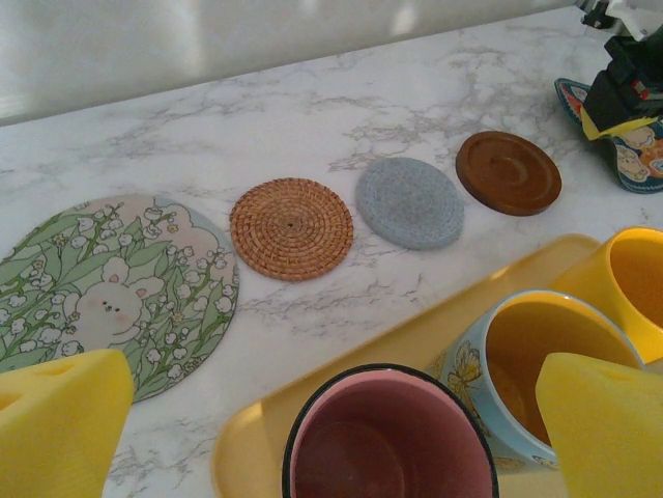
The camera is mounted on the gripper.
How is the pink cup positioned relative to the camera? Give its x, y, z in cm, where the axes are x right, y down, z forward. (3.8, 12.9, 25.9)
